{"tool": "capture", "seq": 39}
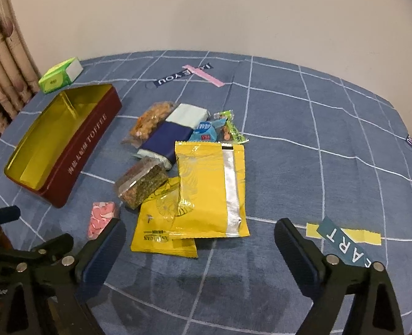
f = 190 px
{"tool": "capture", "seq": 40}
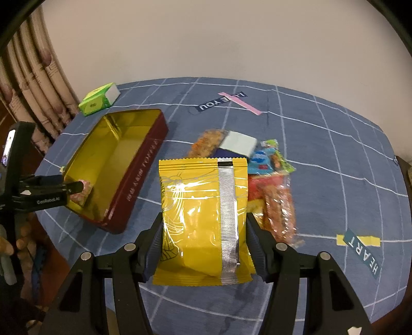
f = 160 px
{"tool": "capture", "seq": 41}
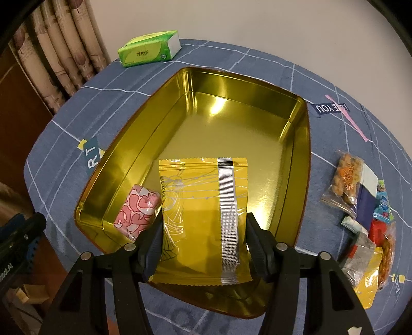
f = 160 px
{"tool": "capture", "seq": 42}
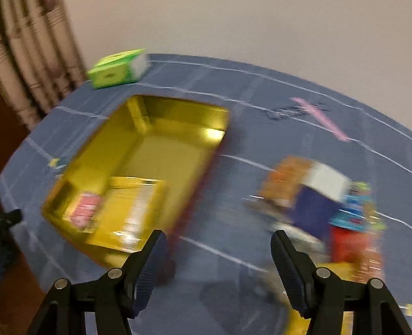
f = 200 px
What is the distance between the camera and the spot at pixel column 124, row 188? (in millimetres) 237 millimeters
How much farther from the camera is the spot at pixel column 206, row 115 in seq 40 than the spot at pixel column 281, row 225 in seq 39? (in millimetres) 237 millimeters
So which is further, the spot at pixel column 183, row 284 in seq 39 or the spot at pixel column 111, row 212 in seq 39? the spot at pixel column 111, row 212 in seq 39
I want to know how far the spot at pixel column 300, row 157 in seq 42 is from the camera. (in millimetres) 233 millimeters
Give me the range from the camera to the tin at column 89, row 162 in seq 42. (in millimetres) 260 millimeters
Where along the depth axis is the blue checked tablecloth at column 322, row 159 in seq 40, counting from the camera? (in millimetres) 242 millimeters
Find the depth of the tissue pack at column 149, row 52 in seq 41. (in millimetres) 265 millimeters
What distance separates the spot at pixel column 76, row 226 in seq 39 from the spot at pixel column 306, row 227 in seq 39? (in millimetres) 289 millimeters
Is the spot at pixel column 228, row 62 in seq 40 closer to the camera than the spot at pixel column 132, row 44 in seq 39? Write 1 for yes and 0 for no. 1
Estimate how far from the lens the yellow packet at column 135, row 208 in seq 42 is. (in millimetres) 215 millimeters
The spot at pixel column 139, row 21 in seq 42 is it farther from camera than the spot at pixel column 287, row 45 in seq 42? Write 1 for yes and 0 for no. 1
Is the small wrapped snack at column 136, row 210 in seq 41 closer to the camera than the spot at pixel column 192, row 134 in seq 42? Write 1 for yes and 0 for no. 1
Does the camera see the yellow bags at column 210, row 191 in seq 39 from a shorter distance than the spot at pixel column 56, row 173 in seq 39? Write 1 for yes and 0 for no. 1
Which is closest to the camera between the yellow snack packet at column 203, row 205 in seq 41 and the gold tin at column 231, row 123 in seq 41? the yellow snack packet
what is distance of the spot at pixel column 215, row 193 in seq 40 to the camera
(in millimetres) 112 millimeters
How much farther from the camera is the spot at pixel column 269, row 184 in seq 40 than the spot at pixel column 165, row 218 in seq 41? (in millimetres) 94 millimeters
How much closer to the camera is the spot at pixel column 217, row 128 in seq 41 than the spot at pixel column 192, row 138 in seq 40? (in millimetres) 102 millimeters
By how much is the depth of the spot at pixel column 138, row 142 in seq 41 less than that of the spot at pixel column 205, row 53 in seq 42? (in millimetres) 314 millimeters
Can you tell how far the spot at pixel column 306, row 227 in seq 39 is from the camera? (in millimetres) 193 millimeters
